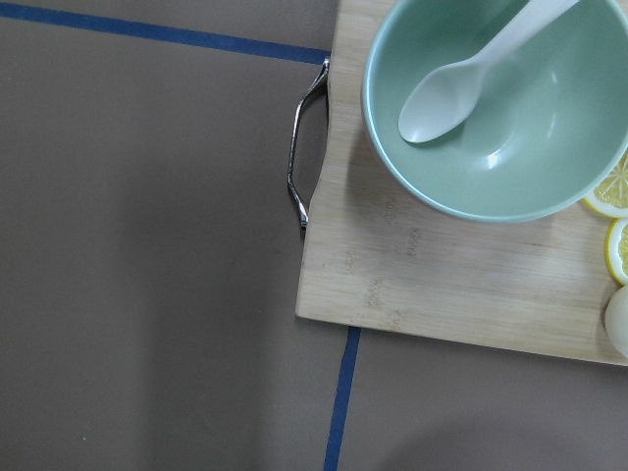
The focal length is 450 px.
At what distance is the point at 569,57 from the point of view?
0.841ft

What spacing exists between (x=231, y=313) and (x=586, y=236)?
25.2 cm

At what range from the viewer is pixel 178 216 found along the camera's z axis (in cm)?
32.5

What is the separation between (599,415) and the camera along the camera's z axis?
0.322 metres

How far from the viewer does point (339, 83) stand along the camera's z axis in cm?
30.3

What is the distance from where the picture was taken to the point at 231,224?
1.062 feet

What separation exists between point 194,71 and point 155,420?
0.254 metres

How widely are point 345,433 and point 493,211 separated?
193 millimetres

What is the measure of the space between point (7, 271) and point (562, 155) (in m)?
0.380

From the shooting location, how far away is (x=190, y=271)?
1.072 ft

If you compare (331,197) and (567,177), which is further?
(331,197)

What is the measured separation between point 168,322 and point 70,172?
0.129 m

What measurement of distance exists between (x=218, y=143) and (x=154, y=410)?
0.658 ft

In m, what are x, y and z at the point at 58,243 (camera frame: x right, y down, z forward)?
(-0.186, 0.007, 0.329)

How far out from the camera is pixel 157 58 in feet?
1.044

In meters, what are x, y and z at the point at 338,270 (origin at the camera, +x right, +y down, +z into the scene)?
(0.016, 0.025, 0.312)

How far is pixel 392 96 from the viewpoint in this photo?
10.55 inches

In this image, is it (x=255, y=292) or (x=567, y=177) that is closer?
(x=567, y=177)

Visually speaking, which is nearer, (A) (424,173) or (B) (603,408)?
(A) (424,173)

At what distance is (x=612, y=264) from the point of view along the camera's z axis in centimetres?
30.7

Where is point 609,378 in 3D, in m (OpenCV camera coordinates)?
(0.209, 0.102, 0.320)
